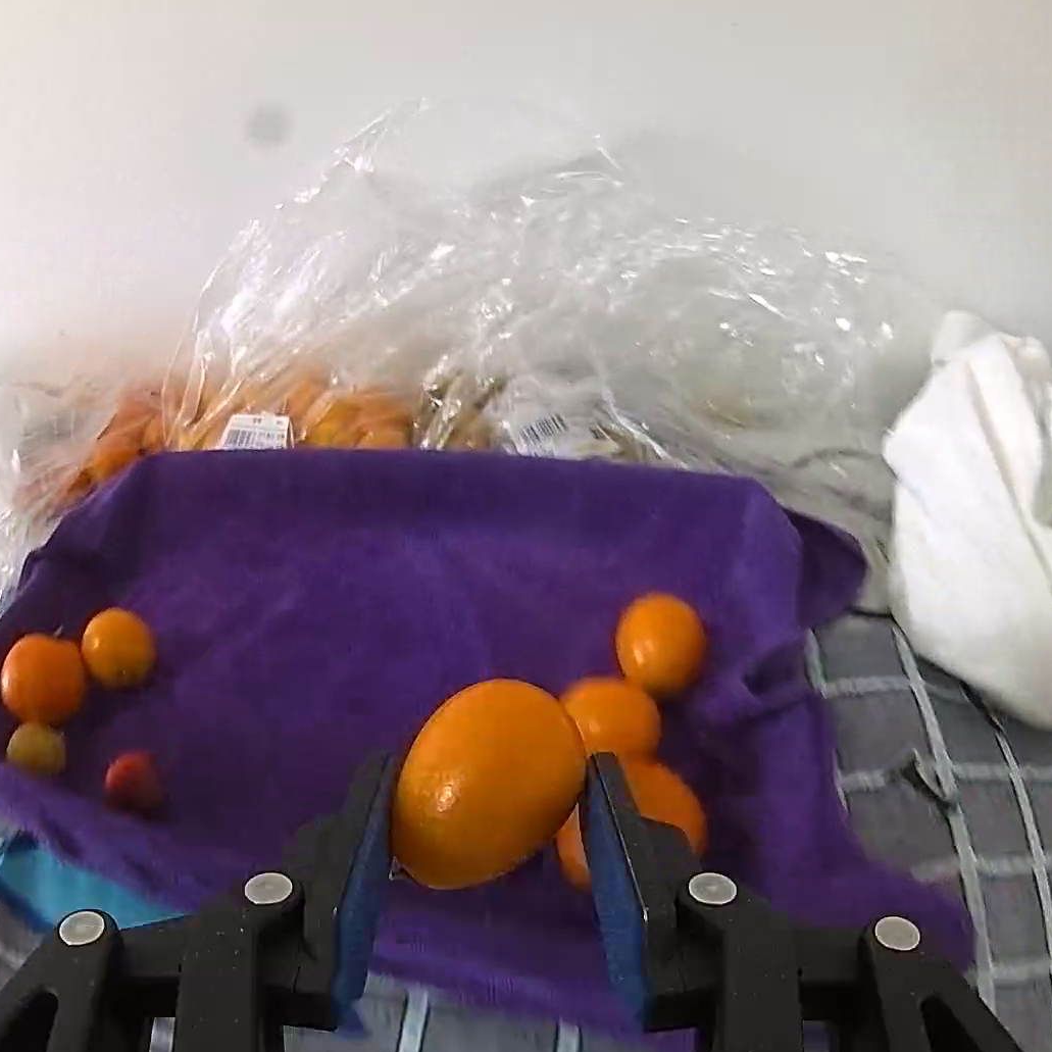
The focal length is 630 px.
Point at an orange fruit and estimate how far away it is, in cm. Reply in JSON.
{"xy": [491, 779], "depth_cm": 10.1}
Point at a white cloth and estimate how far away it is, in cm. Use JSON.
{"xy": [1007, 460], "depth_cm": 18.5}
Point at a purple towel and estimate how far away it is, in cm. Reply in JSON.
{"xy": [315, 594], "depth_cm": 27.2}
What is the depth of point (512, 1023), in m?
0.145
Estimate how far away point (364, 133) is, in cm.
30.3
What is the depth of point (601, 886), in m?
0.093
